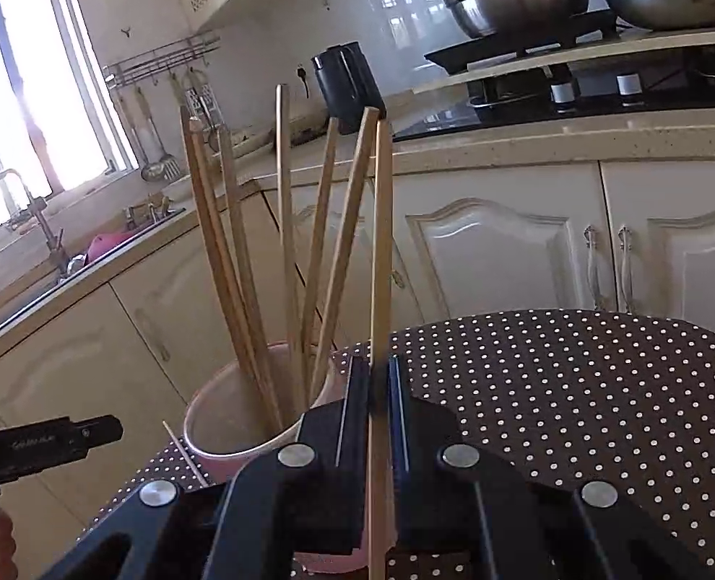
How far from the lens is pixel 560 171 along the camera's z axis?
1.569ft

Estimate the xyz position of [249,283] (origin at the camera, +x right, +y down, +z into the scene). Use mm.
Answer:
(-56, -3, 226)

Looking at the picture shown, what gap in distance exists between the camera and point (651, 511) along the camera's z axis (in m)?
0.164

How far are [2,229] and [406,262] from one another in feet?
4.172

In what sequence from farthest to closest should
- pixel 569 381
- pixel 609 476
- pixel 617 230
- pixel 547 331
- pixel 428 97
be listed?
1. pixel 428 97
2. pixel 617 230
3. pixel 547 331
4. pixel 569 381
5. pixel 609 476

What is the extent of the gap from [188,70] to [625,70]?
55.39 inches

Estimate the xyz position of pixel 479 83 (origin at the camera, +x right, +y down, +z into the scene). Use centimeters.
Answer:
(21.8, -36.9, 71.6)

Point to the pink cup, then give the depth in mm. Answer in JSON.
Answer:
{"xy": [232, 433], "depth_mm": 217}

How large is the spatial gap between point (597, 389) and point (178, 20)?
167.9 cm

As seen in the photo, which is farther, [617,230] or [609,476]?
[617,230]

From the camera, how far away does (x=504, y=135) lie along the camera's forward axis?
523 mm

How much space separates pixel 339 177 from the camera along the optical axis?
2.550ft

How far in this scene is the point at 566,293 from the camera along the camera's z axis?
57.8cm

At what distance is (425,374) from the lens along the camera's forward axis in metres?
0.336

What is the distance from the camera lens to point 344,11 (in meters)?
1.243

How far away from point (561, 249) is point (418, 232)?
0.258 m

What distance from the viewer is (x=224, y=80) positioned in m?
1.458

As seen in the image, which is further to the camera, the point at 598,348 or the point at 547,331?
the point at 547,331
